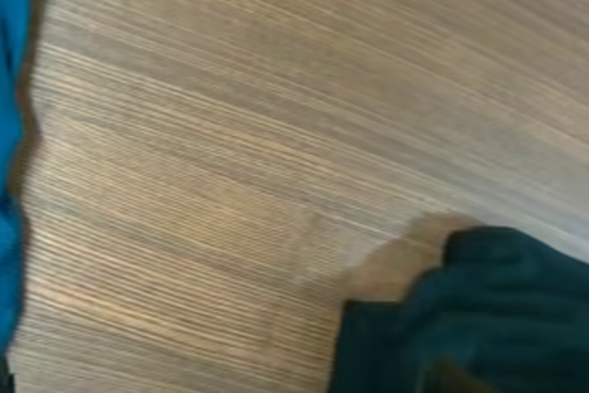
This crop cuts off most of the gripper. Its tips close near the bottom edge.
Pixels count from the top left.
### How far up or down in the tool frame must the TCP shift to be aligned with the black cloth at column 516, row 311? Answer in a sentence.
For the arm to point straight at the black cloth at column 516, row 311, its up/down shift in the end effector's frame is 15.4 cm down.

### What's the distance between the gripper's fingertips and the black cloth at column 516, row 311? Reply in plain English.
Straight-line range from the fingertips to the black cloth at column 516, row 311: 31.2 cm.

